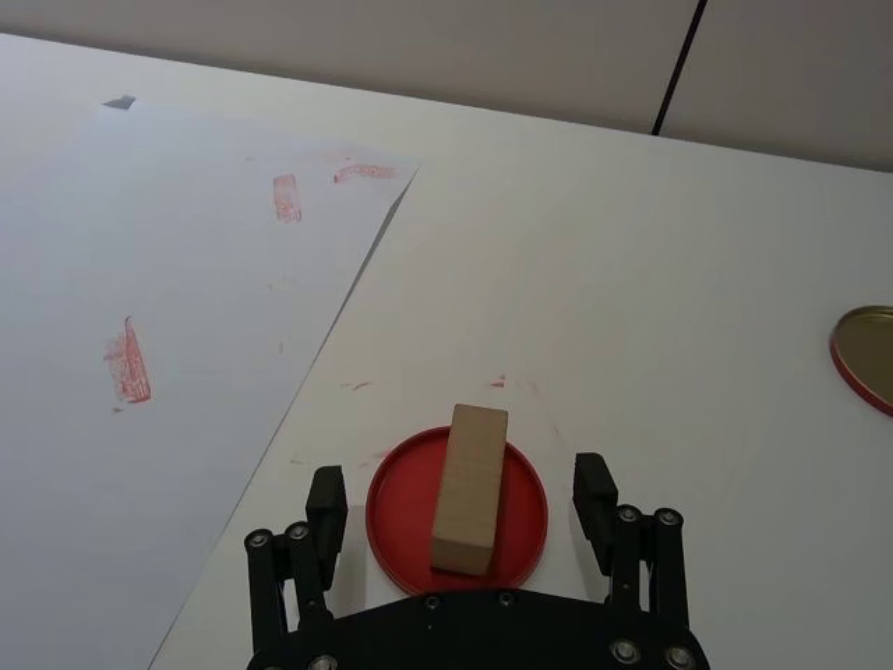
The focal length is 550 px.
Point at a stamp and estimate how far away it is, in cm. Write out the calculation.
Position in the image: (469, 486)
Opposite edges: (457, 572), (483, 408)
Size in the image = √((483 - 457)² + (572 - 408)²) = 166 px
Physical size ≈ 5.1 cm
Depth = focal length · physical size / size in the image = 550 · 5.1 / 166 = 16.9 cm
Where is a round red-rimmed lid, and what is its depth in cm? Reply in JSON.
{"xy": [865, 356], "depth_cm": 24.6}
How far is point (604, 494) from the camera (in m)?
0.16
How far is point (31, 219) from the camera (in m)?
0.29
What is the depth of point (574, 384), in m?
0.24
